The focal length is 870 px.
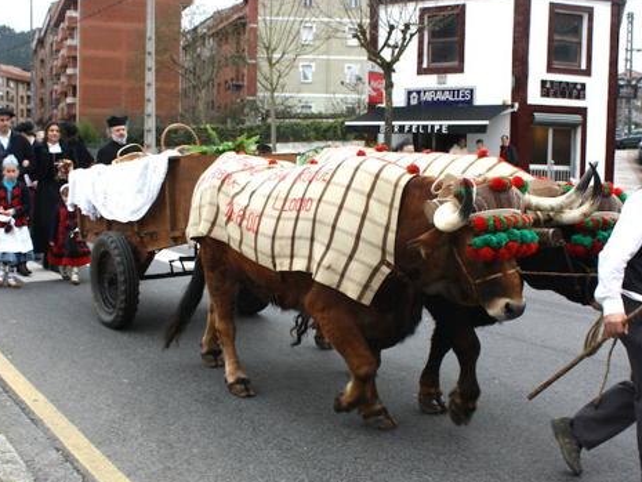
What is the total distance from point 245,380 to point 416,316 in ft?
4.77

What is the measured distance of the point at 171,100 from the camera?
7399 centimetres

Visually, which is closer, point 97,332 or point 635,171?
point 97,332

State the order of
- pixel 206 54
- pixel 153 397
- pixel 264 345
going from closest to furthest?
pixel 153 397 < pixel 264 345 < pixel 206 54

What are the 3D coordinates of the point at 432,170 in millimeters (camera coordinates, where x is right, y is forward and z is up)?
(657, 5103, 414)

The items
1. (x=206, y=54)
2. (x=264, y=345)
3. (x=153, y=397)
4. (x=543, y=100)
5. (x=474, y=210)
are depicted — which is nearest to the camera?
(x=474, y=210)

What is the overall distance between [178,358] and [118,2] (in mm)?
73257

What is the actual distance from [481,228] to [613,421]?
50.2 inches

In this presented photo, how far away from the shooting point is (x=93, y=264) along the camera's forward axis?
842 centimetres

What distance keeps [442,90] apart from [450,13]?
8.39ft

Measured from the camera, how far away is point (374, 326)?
5.25 meters

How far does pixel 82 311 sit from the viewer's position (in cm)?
911

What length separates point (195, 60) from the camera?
54.2 metres

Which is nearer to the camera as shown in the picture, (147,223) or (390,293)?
(390,293)

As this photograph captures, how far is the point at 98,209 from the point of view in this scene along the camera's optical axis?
27.9ft

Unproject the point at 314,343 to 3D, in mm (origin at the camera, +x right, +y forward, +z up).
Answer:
(-63, 7853, -926)

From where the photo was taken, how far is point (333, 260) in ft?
16.4

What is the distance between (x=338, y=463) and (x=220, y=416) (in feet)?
3.80

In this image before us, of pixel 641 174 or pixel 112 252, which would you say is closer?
pixel 112 252

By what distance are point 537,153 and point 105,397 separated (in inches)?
1007

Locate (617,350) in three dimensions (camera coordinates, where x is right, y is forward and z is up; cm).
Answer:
(262, 769, -96)

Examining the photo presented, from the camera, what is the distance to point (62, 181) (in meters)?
11.4

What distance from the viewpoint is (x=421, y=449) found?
16.7ft
